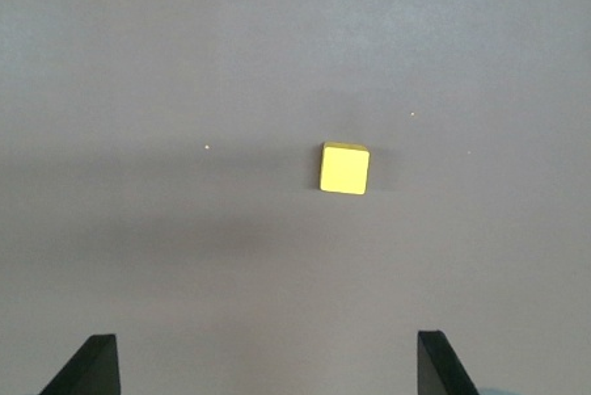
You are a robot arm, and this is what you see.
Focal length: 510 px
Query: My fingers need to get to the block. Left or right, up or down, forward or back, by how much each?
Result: right 6.1 centimetres, up 0.2 centimetres, forward 40.2 centimetres
